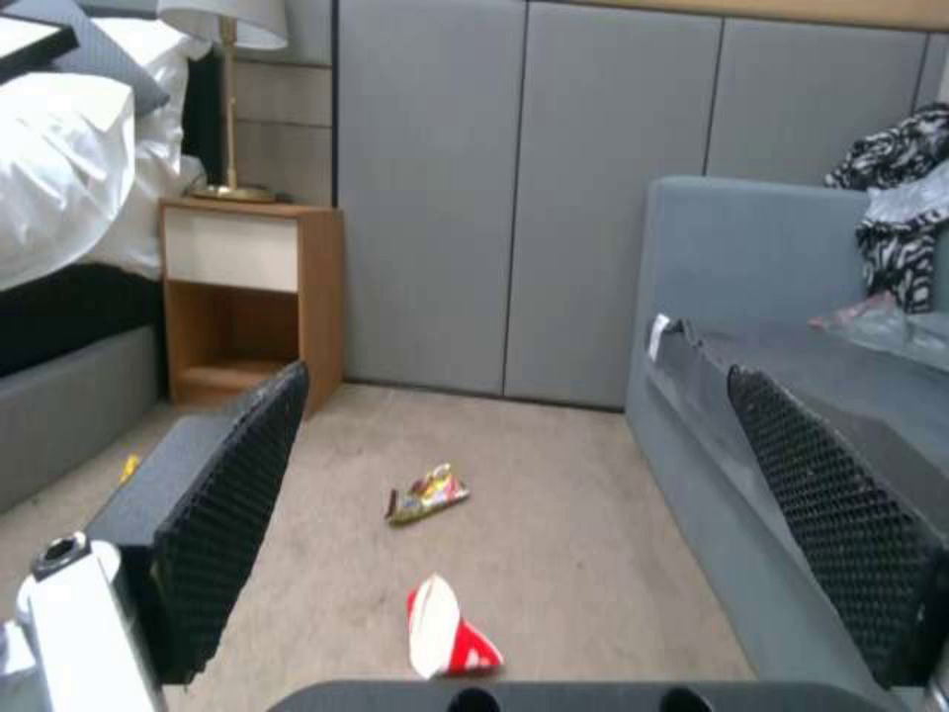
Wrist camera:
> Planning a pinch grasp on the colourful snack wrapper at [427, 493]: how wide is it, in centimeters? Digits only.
6.8
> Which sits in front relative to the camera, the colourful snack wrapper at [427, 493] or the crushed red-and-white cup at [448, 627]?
crushed red-and-white cup
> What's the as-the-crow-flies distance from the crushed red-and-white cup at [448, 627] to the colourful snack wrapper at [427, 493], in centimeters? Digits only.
37.8
